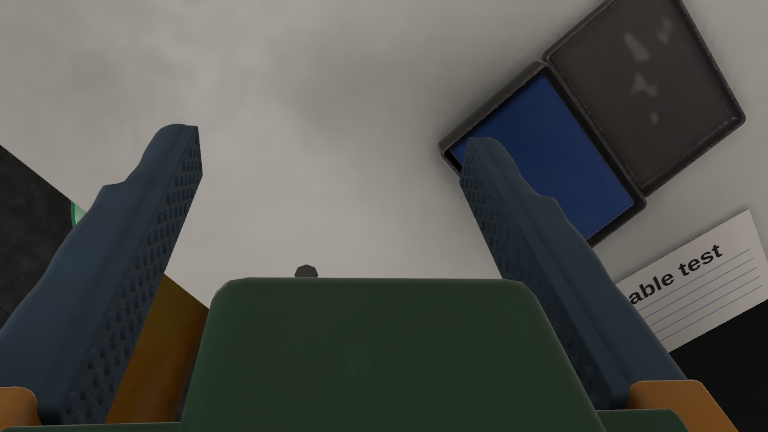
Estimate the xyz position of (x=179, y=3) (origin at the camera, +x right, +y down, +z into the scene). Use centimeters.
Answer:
(-9.9, -10.3, 25.9)

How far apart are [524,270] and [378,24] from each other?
0.190 meters

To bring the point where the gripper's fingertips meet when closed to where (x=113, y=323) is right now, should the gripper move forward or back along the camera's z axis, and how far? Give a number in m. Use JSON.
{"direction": "back", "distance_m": 0.076}

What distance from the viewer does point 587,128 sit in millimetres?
297

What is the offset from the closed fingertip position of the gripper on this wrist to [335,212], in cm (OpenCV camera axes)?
(-1.3, 1.7, 14.3)

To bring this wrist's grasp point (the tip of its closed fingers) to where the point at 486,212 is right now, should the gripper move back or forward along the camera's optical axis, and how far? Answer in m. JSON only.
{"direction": "back", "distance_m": 0.020}

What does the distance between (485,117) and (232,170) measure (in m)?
0.141

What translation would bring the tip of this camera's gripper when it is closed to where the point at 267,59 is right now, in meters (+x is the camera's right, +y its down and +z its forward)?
(-0.044, -0.061, 0.106)

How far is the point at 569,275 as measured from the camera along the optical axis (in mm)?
108

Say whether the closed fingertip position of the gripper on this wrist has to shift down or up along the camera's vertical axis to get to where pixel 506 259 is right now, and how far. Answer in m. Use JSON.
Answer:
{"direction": "down", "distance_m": 0.029}

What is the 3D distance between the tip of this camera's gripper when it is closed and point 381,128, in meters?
0.131

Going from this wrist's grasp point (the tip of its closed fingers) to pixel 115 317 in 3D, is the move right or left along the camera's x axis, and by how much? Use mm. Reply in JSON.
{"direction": "left", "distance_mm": 31}

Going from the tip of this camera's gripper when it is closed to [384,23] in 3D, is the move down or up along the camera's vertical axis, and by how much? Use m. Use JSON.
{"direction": "up", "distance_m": 0.079}

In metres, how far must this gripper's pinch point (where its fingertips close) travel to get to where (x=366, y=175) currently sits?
0.136

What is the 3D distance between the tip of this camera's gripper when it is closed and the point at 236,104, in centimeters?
13.5

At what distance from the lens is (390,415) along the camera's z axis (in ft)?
0.125

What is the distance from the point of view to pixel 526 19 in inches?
10.98

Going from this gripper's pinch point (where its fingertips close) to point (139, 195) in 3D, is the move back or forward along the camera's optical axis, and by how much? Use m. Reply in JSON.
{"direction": "back", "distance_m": 0.047}

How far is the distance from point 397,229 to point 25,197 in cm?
106.7

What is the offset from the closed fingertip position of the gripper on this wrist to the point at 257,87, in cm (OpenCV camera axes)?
(-5.1, -4.8, 11.1)
